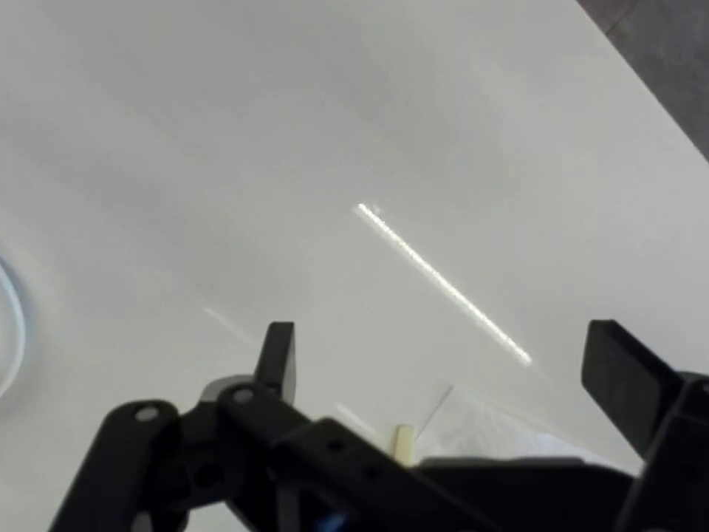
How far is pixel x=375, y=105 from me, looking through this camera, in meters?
Its depth is about 0.255 meters.
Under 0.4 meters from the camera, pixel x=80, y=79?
yes
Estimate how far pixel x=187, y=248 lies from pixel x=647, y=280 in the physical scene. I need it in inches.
9.5 inches or so.
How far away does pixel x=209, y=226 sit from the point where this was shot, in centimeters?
26.7 centimeters, roughly.
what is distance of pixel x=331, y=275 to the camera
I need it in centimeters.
The depth is 28.0 centimeters.
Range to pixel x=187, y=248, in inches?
About 10.6 inches from the camera.
